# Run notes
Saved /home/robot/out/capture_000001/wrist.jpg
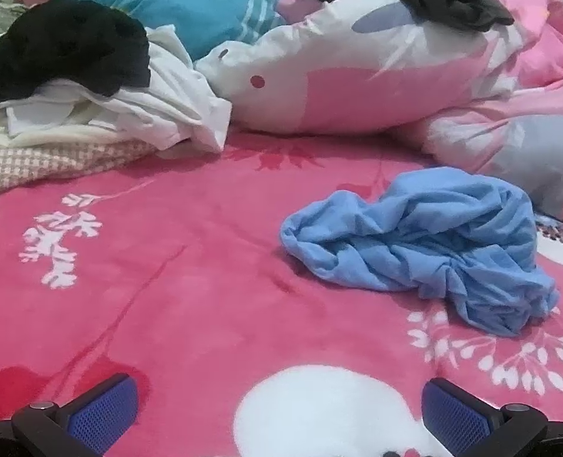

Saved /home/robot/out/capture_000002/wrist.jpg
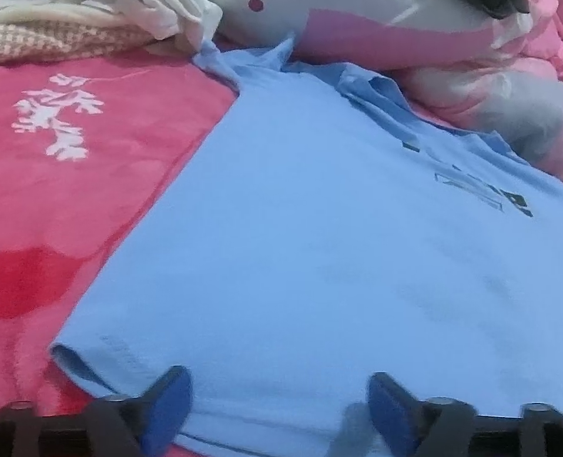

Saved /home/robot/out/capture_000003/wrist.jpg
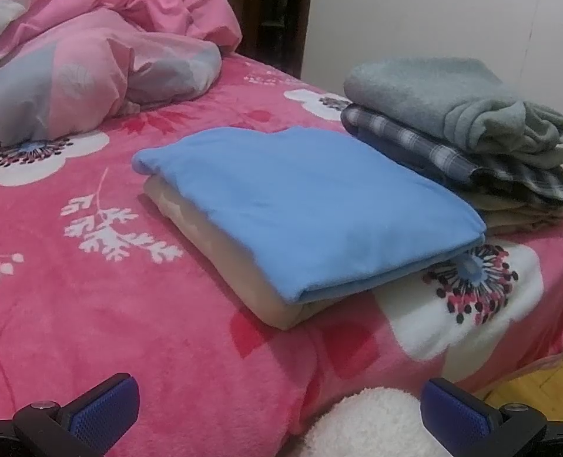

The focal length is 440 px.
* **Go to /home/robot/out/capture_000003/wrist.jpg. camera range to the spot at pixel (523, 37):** 1129 millimetres
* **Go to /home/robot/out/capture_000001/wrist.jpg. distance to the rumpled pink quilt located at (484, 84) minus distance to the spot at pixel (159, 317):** 345 millimetres
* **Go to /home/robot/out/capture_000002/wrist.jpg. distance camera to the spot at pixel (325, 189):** 297 millimetres
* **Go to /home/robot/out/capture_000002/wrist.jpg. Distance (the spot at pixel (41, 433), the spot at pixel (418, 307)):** 189 millimetres
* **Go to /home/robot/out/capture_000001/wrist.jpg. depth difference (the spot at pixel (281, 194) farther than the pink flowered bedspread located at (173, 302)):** 203 millimetres
